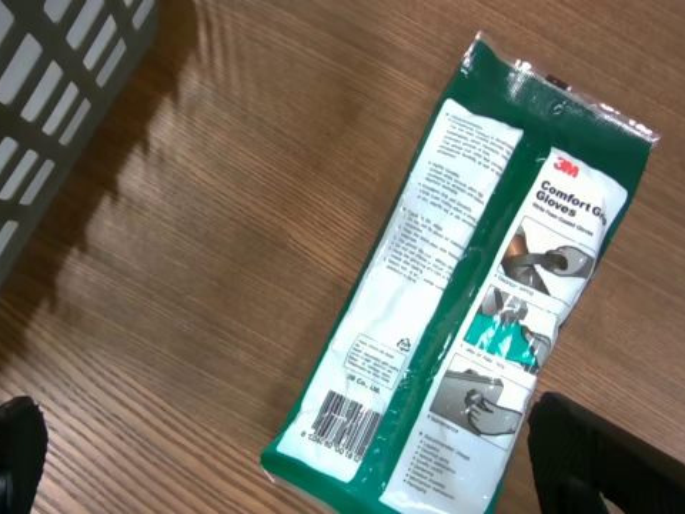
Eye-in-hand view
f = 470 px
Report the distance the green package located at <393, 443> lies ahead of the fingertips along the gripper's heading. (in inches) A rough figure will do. 5
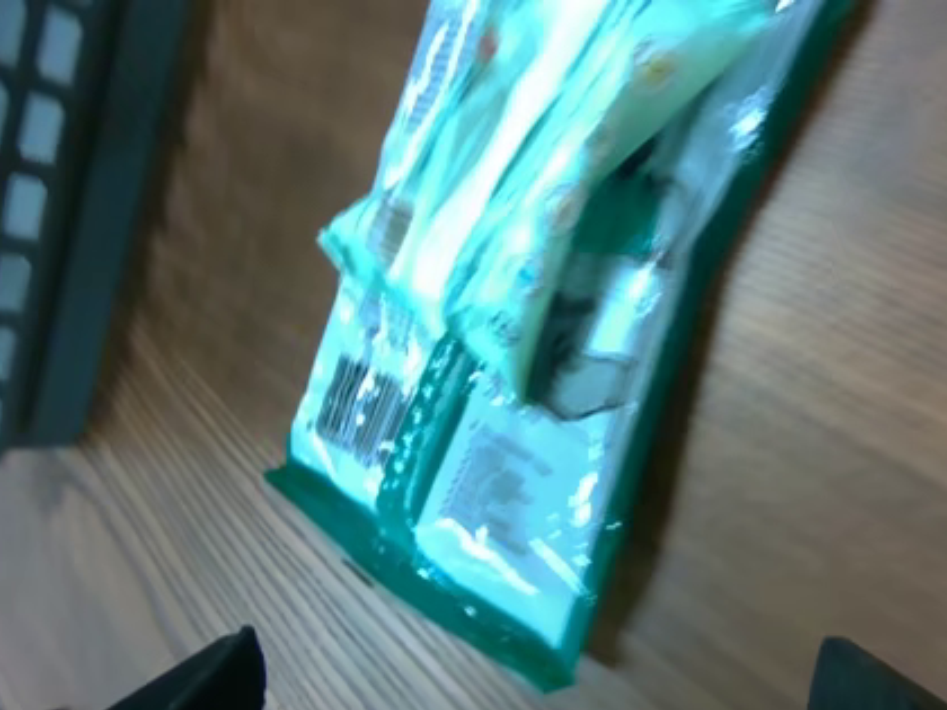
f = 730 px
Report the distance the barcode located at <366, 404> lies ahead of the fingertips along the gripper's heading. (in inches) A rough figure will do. 6
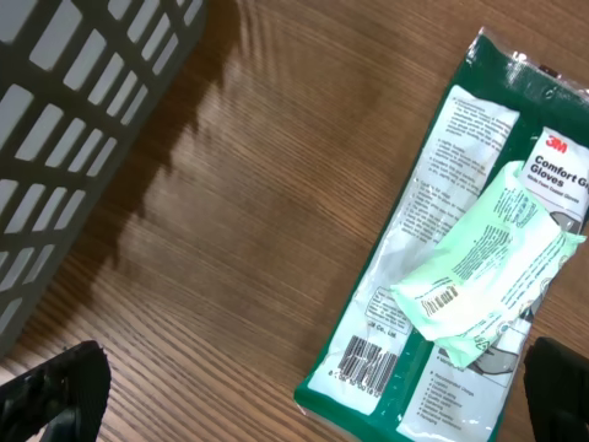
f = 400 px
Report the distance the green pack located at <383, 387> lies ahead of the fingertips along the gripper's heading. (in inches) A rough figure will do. 5
